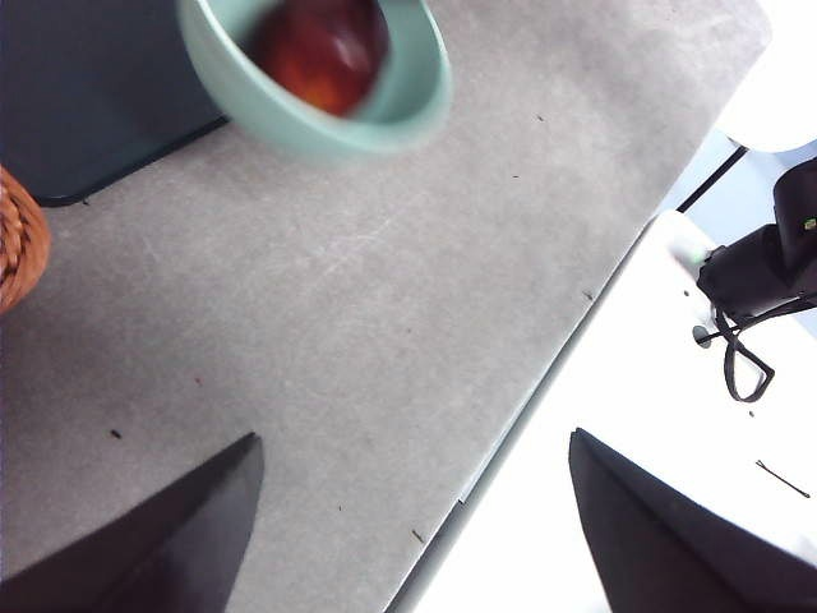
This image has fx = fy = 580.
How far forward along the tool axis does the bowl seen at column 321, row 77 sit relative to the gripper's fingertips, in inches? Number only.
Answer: 8.6
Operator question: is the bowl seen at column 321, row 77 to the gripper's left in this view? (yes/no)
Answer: yes
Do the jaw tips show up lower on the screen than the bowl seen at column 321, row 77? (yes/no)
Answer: yes
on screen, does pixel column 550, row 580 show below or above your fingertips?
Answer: below
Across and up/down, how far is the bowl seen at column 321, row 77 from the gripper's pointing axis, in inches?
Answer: 2.0 left / 3.0 up
